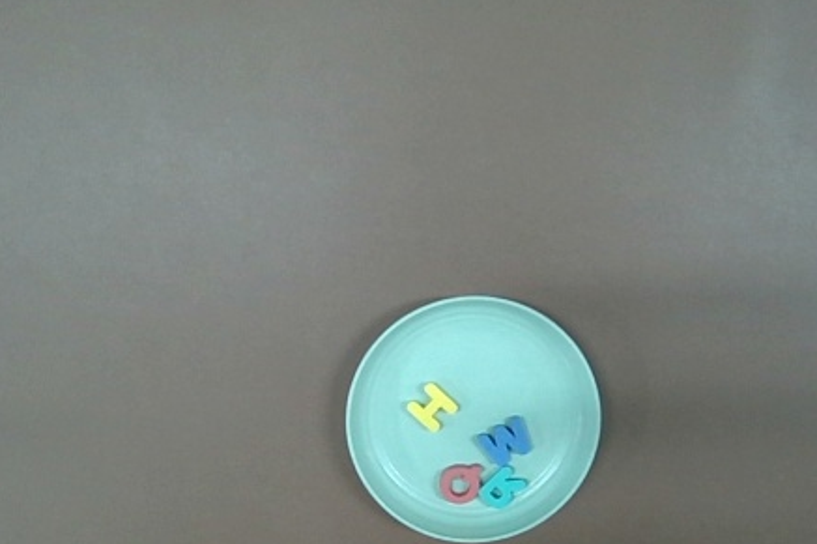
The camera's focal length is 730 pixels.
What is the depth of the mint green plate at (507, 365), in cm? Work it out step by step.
Real size ≈ 20.0 cm
Opposite edges: (346, 419), (599, 419)
Size in the image = 599 - 346 = 253 px
Distance = focal length * real size / size in the image = 730 * 20.0 / 253 = 57.7 cm
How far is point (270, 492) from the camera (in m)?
0.60
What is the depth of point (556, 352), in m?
0.58
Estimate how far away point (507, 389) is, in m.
0.59
